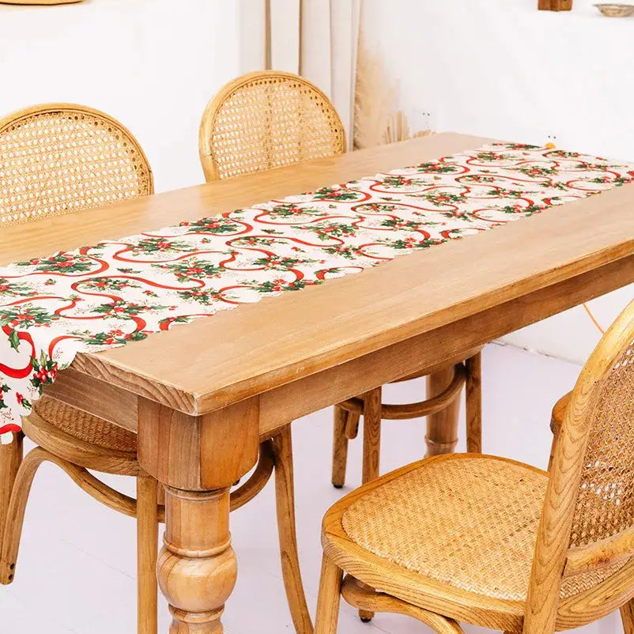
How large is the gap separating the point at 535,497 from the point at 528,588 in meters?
0.29

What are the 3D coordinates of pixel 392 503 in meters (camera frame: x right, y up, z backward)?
(0.11, -0.26, -1.69)

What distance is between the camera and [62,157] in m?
2.19

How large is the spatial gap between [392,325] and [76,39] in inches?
79.0

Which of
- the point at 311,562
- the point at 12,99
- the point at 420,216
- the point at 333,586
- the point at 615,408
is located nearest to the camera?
the point at 615,408

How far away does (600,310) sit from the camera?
11.6ft

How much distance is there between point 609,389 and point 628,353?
0.15 feet

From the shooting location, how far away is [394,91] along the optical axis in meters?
3.85

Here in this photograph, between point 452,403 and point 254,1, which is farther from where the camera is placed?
point 254,1

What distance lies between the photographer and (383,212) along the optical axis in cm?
209

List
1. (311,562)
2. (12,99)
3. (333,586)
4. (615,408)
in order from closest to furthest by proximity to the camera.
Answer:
(615,408) < (333,586) < (311,562) < (12,99)

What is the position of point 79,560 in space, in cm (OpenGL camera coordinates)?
(-48, -49, -243)

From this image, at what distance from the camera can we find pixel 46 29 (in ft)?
10.4

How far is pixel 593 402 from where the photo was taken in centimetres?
130

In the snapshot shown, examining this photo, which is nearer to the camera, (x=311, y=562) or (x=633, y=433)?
(x=633, y=433)

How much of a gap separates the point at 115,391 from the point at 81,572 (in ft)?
3.49

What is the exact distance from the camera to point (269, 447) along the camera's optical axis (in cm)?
200

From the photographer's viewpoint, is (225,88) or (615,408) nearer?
(615,408)

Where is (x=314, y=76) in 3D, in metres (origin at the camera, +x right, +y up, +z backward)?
(-0.01, 0.73, -3.63)

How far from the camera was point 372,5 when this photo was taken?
385 cm

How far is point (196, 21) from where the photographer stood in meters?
3.49

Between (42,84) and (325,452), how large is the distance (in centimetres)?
123

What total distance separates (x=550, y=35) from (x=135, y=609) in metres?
2.09
